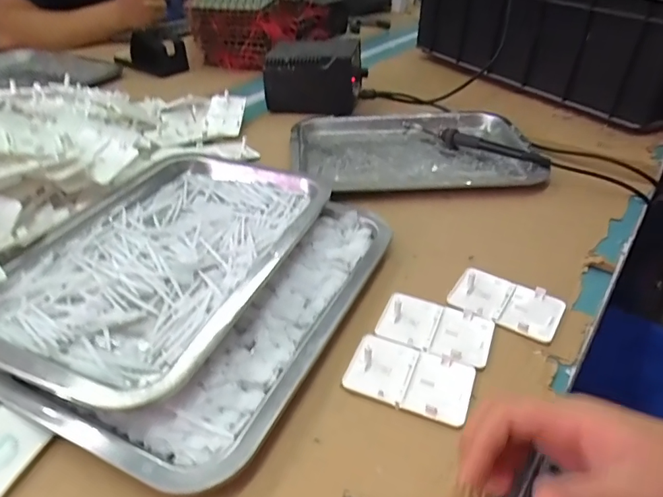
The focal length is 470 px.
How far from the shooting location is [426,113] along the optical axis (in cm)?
74.0

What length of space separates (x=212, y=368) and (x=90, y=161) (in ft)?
0.929

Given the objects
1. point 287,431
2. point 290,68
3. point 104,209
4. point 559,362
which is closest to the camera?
point 287,431

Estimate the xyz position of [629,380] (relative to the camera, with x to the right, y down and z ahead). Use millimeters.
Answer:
(608, 270, 953)

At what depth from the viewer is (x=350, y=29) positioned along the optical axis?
48.97 inches

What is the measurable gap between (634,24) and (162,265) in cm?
68.8

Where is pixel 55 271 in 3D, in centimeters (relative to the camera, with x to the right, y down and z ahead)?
(-23.0, 2.0, 38.9)

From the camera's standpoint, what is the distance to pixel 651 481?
0.194 m

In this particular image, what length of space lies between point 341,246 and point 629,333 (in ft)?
2.617

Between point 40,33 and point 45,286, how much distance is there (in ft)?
3.305

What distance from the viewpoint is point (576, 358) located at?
1.157 ft

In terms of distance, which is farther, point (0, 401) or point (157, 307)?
point (157, 307)

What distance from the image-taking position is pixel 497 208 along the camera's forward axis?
552mm

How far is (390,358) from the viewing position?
0.353 m

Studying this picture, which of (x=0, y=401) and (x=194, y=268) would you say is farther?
(x=194, y=268)

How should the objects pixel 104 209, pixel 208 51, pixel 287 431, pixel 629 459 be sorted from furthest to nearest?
pixel 208 51 → pixel 104 209 → pixel 287 431 → pixel 629 459

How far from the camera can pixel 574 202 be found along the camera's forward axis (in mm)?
540

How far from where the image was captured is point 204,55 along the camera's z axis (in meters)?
0.982

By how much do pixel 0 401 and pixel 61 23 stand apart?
106.6 centimetres

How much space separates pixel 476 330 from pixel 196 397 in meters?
0.217

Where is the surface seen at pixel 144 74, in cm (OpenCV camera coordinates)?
(-37.8, -35.3, 94.4)

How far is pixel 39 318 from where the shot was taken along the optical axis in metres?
0.348

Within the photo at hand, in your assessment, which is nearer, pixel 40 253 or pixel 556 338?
pixel 556 338
